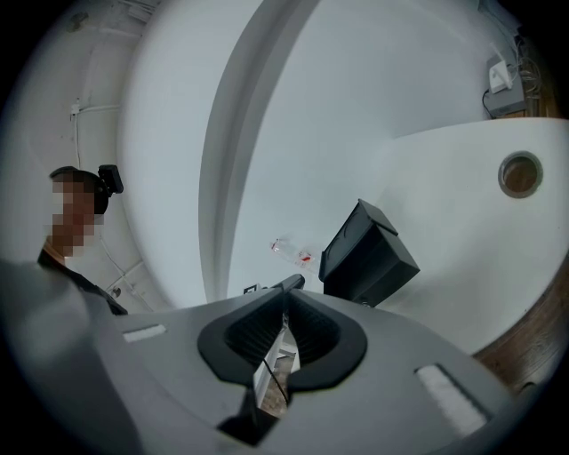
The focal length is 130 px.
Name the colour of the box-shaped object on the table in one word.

Black

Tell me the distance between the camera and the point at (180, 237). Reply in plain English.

The point at (180, 237) is at a depth of 78.6 centimetres.

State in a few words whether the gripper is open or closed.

Closed, or nearly so

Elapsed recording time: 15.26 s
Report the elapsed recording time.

The elapsed recording time is 15.26 s.

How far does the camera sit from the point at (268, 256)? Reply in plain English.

The point at (268, 256) lies at roughly 82.3 centimetres from the camera.

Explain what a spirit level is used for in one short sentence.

A spirit level is used to check whether a surface is perfectly horizontal or vertical.

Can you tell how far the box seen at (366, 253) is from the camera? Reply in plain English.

Along the camera's viewing axis, the box seen at (366, 253) is 30.2 centimetres out.

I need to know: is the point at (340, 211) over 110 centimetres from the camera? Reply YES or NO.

NO

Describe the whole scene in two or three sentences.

A wide-angle camera looks past a grey gripper with black jaws towards a white table. A black box-shaped object and a small clear item with red parts are on the table, which has a round hole near one end. A person with a blurred face, wearing dark clothing and something dark on their head, is at the left.

